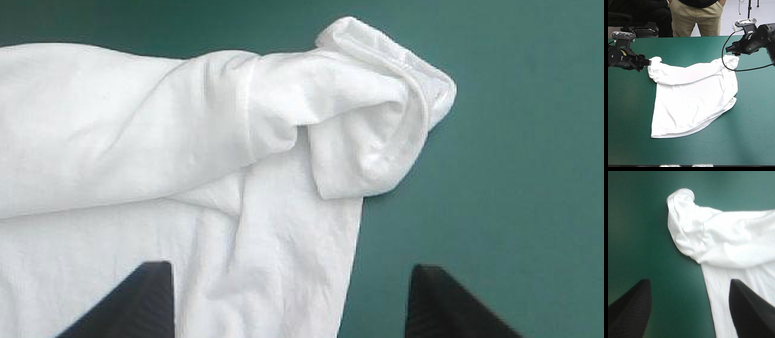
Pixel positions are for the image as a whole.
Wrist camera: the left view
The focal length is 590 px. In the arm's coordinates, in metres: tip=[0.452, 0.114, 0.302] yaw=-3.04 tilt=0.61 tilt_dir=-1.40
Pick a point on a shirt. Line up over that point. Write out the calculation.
Shirt: at (59, 251)
Going straight down, the gripper lands at: (300, 299)
Error right in the image ≈ -0.143 m
Error up in the image ≈ 0.025 m
Image right, in the arm's axes = (cos(yaw), sin(yaw)) = (cos(-3.04), sin(-3.04)) = (-0.995, -0.101)
Image up, in the arm's axes = (-sin(yaw), cos(yaw)) = (0.101, -0.995)
Move = error right * image right + error up * image up = -0.143 * (-0.995, -0.101) + 0.025 * (0.101, -0.995) = (0.145, -0.010) m
Target = tip + move = (0.452, 0.114) + (0.145, -0.010) = (0.597, 0.104) m
Length of the move = sqrt(0.145^2 + (-0.010)^2) = 0.145 m
Lined up before moving (within 0.02 m)? 0.145 >= 0.02, so no
